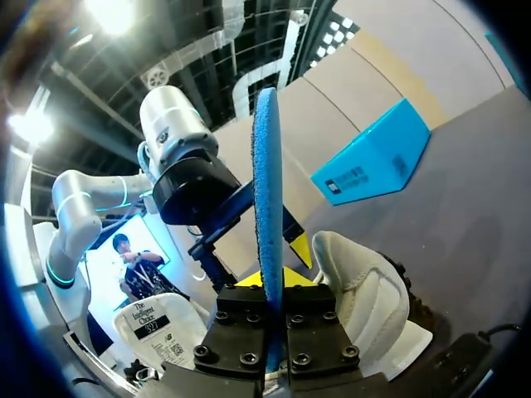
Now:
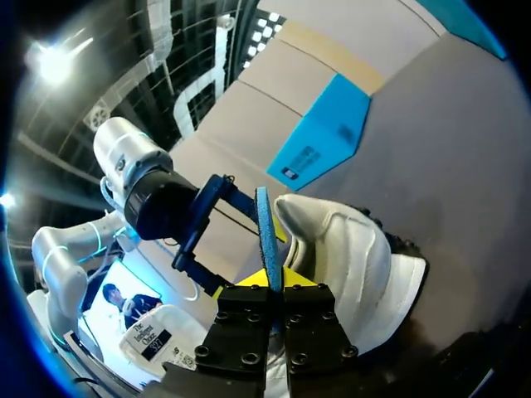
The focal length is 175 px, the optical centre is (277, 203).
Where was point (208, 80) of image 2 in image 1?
[273, 69]
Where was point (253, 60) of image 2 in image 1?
[321, 61]
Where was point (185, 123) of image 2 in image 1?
[242, 105]
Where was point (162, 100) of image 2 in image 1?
[223, 77]
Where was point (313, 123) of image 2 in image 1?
[370, 145]
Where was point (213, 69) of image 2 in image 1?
[280, 60]
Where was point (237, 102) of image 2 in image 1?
[298, 99]
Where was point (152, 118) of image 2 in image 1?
[210, 92]
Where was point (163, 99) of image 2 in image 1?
[225, 77]
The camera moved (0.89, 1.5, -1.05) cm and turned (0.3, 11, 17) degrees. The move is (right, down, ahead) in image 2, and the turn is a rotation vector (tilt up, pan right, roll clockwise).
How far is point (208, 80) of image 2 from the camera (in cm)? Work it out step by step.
In image 1: (273, 69)
Lens distortion: too large to triangulate
Depth by eye ≈ 418.0 cm
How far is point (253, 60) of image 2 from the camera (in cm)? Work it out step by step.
In image 1: (321, 61)
Lens distortion: too large to triangulate
Depth by eye ≈ 158.3 cm
